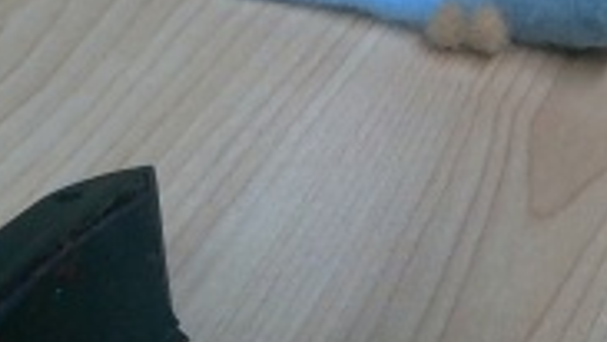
From this vantage point, how far off is the point at (104, 107)?
(A) 0.256 metres
(B) 0.401 metres
(C) 0.164 metres
(D) 0.105 metres
C
Need depth of the point at (77, 87) from the camera.
(A) 0.168 metres
(B) 0.065 metres
(C) 0.105 metres
(D) 0.041 metres
A
camera distance: the point at (114, 34) less than the point at (310, 220)?
(A) Yes
(B) No
B
Please report the distance between the lens and the point at (223, 54).
(A) 0.097 metres
(B) 0.170 metres
B
Range to the point at (257, 154)?
(A) 0.151 metres
(B) 0.332 metres
(C) 0.031 metres
(D) 0.069 metres
A
Report the depth value at the point at (529, 141).
(A) 0.237 metres
(B) 0.146 metres
B
